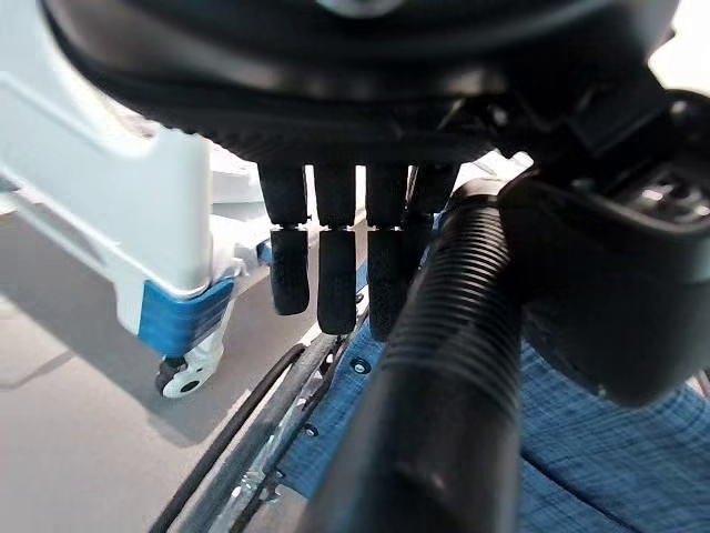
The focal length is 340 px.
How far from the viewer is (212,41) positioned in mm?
43

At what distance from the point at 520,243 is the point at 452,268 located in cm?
1.3

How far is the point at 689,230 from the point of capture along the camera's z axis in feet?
0.131

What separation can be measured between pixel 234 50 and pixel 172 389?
0.650 m

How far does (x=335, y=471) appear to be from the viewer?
0.046 m

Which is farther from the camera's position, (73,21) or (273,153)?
(273,153)

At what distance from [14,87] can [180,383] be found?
17.77 inches

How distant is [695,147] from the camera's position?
0.045 metres

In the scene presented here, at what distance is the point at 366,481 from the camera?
0.135 ft

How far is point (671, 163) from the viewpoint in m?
0.046

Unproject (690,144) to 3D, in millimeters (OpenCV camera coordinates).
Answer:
(43, -18, 45)

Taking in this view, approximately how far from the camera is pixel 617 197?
4.7cm

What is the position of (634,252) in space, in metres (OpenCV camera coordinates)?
(0.034, -0.003, 0.044)

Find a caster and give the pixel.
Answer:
(178, 379)

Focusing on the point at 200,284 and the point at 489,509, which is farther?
the point at 200,284

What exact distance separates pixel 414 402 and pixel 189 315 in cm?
39.6

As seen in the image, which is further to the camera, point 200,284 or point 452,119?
point 200,284

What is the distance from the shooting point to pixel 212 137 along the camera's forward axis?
6.2 cm
